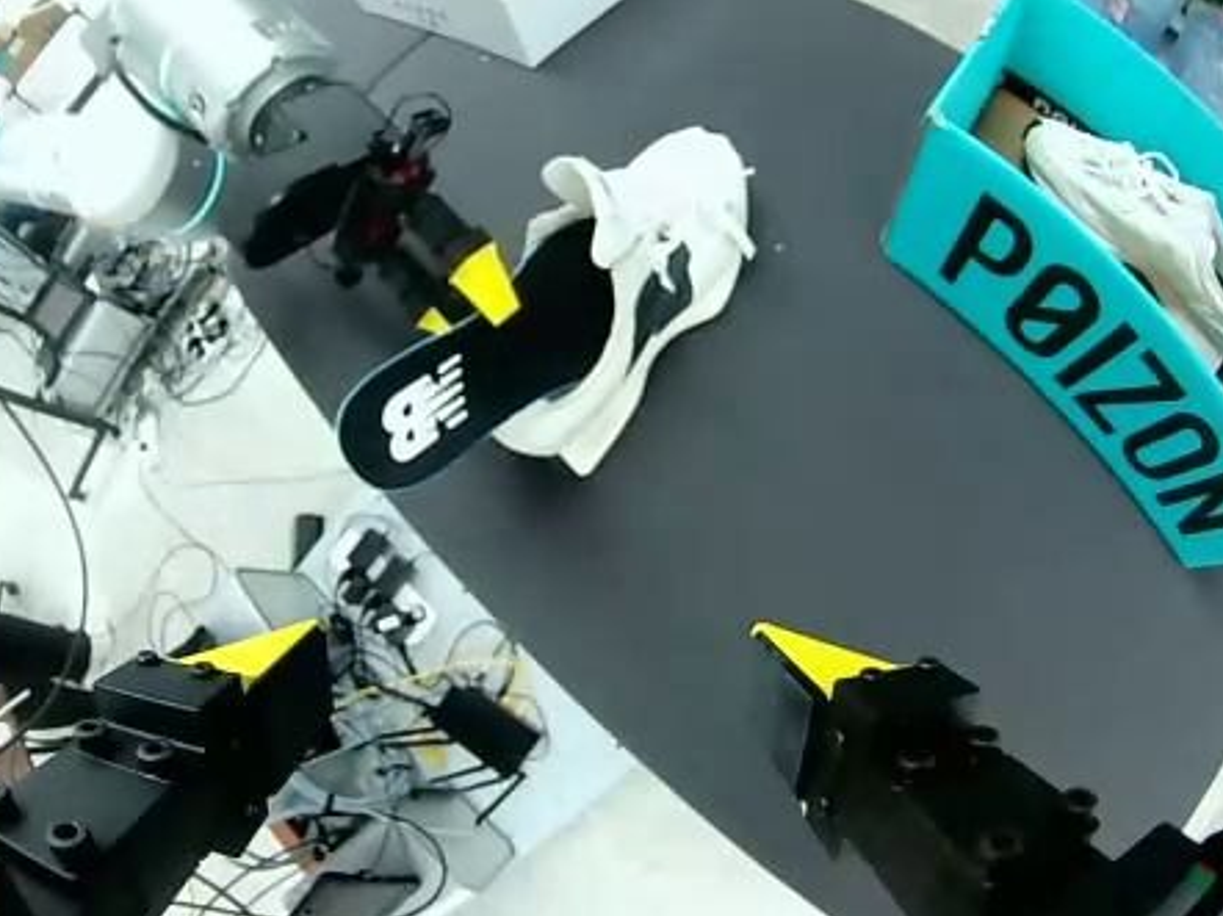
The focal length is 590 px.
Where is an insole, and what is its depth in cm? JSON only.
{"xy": [421, 410], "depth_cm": 28.8}
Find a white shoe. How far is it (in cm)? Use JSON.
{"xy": [668, 217], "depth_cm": 36.3}
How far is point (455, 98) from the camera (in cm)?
55.6
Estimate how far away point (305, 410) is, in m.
1.47
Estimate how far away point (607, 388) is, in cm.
35.5
